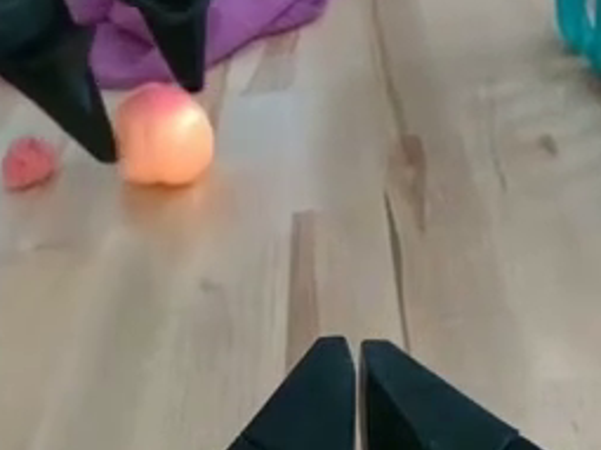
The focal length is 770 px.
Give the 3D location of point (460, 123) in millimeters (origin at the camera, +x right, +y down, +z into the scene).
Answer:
(86, -54, 411)

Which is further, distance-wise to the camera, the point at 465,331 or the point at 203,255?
the point at 203,255

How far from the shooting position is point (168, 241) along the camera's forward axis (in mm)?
352

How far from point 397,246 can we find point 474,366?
0.075 metres

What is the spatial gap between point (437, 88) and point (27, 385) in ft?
0.920

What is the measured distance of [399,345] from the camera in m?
0.284

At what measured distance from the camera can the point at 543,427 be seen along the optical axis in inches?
9.71

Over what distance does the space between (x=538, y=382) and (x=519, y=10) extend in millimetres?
341

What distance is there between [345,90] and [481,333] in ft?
0.700

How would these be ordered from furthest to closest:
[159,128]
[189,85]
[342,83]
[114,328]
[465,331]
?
[342,83], [189,85], [159,128], [114,328], [465,331]

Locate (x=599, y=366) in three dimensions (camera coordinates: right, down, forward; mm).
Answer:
(105, 49, 265)

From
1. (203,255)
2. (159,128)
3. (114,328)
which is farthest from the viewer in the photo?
(159,128)

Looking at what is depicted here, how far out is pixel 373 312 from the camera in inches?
11.80

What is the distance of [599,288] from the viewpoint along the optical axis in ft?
0.972

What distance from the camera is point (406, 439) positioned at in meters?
0.077

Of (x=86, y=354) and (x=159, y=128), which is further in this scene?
(x=159, y=128)

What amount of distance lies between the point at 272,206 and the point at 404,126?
0.096 metres

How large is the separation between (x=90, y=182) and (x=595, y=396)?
26.6cm

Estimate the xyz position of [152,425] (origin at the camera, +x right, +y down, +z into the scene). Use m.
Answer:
(-0.051, 0.070, 0.264)

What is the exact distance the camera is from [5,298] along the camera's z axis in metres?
0.329

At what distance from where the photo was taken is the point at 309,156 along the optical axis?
1.310 feet

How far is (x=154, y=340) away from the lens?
11.75 inches

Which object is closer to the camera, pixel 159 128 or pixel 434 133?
pixel 159 128
